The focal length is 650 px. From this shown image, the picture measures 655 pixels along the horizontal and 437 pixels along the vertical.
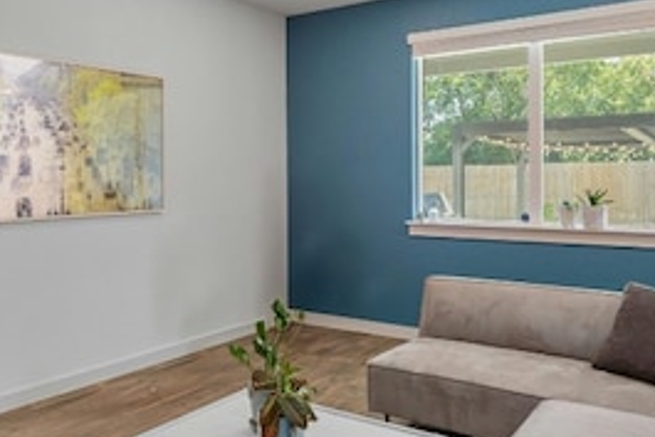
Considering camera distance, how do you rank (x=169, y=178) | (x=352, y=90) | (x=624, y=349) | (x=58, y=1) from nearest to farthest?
(x=624, y=349), (x=58, y=1), (x=169, y=178), (x=352, y=90)

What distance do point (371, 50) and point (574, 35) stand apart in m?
1.51

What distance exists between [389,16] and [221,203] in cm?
200

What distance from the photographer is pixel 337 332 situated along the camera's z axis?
5497 mm

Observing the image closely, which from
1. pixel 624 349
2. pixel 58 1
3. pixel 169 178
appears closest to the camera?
pixel 624 349

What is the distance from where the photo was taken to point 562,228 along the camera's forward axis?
15.0ft

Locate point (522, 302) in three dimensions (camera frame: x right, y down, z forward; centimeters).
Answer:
(97, 41, 352)

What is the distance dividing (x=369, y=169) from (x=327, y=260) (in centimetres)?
87

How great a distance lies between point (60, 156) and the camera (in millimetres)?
3696

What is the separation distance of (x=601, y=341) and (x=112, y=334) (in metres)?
2.79

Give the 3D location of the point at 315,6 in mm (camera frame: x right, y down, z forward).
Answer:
(-130, -1784, 5309)

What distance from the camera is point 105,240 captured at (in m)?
4.04

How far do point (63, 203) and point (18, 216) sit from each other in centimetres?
31

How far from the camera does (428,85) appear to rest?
517cm

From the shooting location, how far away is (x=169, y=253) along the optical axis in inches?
179

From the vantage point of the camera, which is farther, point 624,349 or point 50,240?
point 50,240

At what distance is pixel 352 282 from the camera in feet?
18.0

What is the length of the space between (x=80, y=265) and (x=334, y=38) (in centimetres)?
285

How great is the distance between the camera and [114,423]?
3.36 m

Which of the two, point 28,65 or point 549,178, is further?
point 549,178

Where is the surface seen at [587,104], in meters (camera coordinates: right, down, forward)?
(1.72, -0.79, 4.58)

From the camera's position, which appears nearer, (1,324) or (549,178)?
(1,324)

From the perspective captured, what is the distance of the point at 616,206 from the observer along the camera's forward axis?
4537 mm
